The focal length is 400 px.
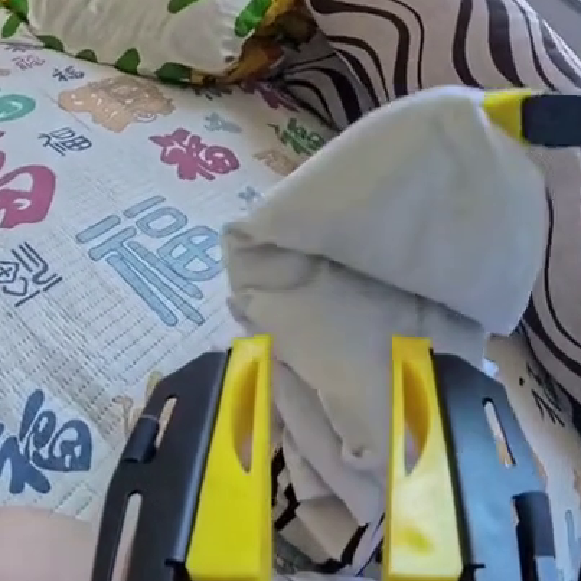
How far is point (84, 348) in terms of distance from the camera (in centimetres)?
38.6

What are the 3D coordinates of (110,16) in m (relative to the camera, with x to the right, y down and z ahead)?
(-0.426, -0.638, 0.775)

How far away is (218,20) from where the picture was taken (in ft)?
2.45

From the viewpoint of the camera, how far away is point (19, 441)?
303 mm

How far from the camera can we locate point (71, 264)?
1.455ft

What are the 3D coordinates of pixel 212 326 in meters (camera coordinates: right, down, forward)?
(-0.090, 0.041, 0.463)

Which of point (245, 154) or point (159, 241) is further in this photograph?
point (245, 154)

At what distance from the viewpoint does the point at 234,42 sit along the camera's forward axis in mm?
773

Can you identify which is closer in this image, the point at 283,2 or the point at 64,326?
the point at 64,326

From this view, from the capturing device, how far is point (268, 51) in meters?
0.92

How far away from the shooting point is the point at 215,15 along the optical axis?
0.74 m

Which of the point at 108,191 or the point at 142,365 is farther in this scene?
the point at 108,191

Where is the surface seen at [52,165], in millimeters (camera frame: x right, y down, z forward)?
(-358, -192, 540)

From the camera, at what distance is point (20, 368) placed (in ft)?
1.13

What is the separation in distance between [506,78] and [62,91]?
2.714 feet

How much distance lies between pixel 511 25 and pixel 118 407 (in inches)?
34.62

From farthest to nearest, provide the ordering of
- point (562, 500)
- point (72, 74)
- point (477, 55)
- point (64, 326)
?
1. point (72, 74)
2. point (477, 55)
3. point (562, 500)
4. point (64, 326)

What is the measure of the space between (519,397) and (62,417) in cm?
65.1

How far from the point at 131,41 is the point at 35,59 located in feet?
0.75

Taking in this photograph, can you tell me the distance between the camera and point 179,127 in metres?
0.73

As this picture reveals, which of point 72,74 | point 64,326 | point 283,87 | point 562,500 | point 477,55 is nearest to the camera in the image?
point 64,326

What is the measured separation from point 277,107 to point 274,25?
206 millimetres

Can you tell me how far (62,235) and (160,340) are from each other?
195 millimetres
